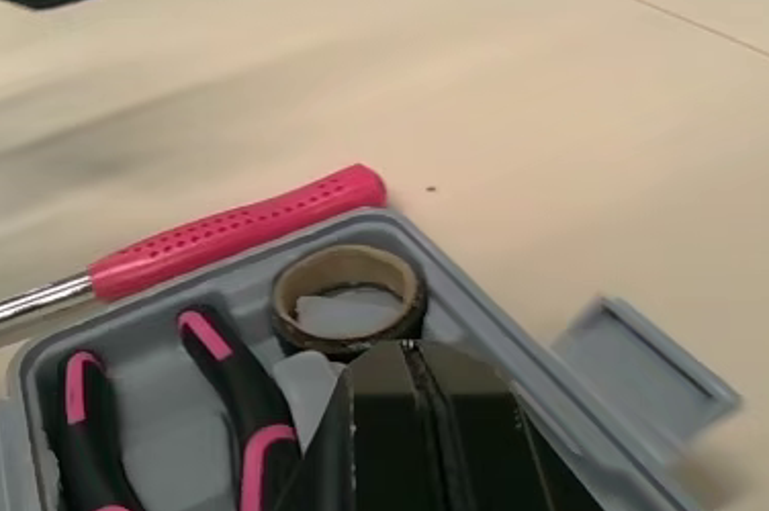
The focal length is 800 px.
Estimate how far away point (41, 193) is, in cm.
32.7
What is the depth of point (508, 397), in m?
0.076
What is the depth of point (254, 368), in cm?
20.4
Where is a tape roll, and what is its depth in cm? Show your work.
Pixel: (330, 270)
Opposite edges: (270, 303), (426, 303)
Size in the image = 426 − 270 = 156 px
Actual size ≈ 4.3 cm
Depth = focal length × actual size ÷ size in the image = 800 × 4.3 ÷ 156 = 22.1 cm
